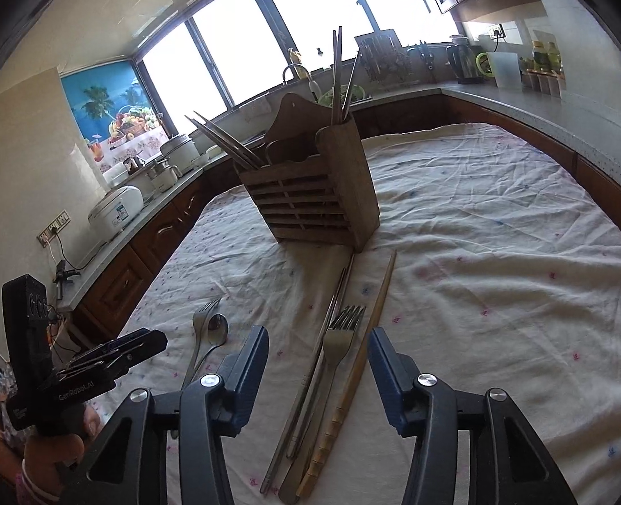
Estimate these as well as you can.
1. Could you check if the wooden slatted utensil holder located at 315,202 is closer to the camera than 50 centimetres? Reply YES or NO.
YES
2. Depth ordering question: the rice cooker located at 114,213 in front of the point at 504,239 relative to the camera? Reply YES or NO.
NO
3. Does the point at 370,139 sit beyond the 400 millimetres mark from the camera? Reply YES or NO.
YES
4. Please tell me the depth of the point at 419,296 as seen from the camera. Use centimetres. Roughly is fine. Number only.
20
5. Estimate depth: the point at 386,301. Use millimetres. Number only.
212
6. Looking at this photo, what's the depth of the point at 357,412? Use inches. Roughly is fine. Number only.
6
